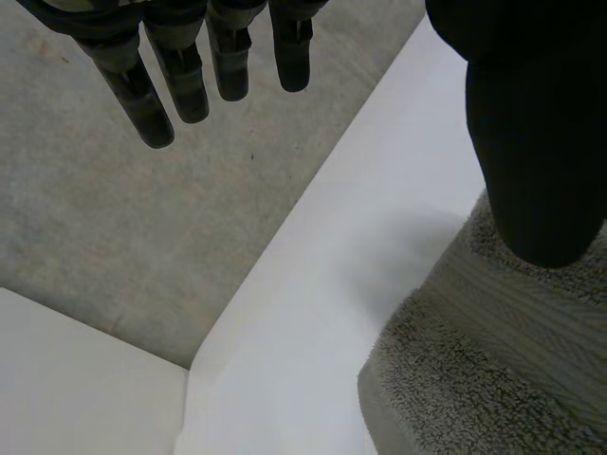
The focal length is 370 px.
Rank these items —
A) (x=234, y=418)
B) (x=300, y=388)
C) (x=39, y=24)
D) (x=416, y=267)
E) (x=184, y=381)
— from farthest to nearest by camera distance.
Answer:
(x=184, y=381) → (x=39, y=24) → (x=234, y=418) → (x=300, y=388) → (x=416, y=267)

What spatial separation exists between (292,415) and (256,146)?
0.406 m

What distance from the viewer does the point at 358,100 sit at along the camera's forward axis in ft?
1.954

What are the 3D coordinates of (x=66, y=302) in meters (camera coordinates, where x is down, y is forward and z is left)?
(0.111, 0.569, 0.366)

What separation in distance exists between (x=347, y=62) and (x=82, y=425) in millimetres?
602

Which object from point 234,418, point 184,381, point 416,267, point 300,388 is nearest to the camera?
point 416,267

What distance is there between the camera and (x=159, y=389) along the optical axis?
54.4cm

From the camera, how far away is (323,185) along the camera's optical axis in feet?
1.760

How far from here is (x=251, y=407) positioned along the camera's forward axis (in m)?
0.349

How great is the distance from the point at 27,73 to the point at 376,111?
46.8 centimetres

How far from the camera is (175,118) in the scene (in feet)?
1.768

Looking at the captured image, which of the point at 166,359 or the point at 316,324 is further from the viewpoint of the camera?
the point at 166,359

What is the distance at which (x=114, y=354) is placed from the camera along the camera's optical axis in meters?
0.552

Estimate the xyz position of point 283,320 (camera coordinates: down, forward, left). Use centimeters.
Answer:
(9.5, 39.4, 2.3)

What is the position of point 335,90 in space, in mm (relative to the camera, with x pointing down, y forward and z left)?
(-221, 584, -48)

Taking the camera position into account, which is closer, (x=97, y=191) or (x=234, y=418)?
(x=234, y=418)

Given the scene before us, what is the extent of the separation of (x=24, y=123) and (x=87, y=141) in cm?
7.9

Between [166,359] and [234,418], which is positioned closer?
[234,418]

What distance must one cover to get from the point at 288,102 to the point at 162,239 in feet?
0.945

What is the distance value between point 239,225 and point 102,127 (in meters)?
0.239

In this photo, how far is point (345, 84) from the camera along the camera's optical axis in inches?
23.06

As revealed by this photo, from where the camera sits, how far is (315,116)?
0.587 m

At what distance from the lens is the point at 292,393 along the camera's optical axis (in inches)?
11.78
